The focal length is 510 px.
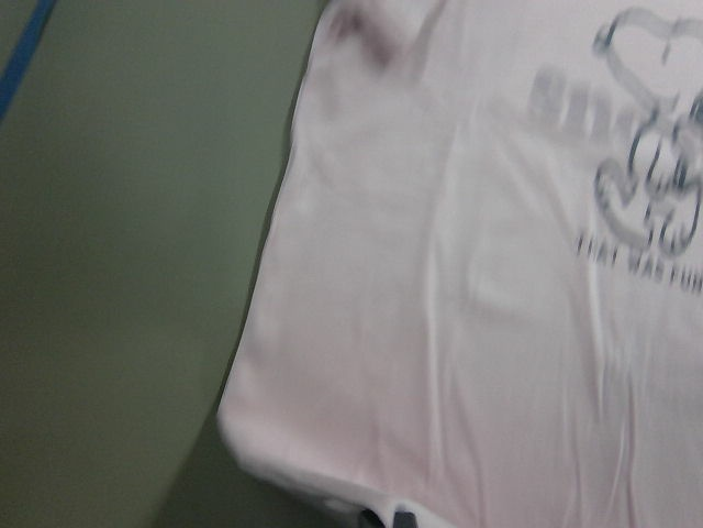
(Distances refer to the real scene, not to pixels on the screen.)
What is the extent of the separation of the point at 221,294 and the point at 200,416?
0.066 metres

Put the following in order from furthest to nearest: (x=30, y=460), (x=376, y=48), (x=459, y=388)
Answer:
(x=376, y=48) → (x=459, y=388) → (x=30, y=460)

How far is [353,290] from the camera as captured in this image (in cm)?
30.8

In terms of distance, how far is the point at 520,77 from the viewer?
0.341 meters

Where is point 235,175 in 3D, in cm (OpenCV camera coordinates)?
(-6.8, -5.3, 29.8)

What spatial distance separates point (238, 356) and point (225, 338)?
0.042 ft

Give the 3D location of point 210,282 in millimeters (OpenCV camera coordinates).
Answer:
(-79, 8, 287)

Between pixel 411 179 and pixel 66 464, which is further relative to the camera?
pixel 411 179

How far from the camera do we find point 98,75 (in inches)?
11.27

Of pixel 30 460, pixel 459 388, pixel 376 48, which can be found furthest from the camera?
pixel 376 48

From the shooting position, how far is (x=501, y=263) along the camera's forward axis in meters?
0.330

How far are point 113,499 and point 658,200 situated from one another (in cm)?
39.2

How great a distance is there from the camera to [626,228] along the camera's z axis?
0.355 m

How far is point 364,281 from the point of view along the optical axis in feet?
1.017

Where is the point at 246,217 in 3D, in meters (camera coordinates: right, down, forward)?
(-0.061, -0.029, 0.296)

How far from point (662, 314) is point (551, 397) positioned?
0.340ft

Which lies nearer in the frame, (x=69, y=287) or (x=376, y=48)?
(x=69, y=287)

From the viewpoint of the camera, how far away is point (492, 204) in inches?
12.98

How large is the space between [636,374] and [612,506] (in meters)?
0.082

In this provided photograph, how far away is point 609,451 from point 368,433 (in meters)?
0.151

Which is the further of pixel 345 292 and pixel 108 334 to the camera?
pixel 345 292

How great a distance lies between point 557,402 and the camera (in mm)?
315

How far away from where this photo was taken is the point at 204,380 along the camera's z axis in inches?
10.93
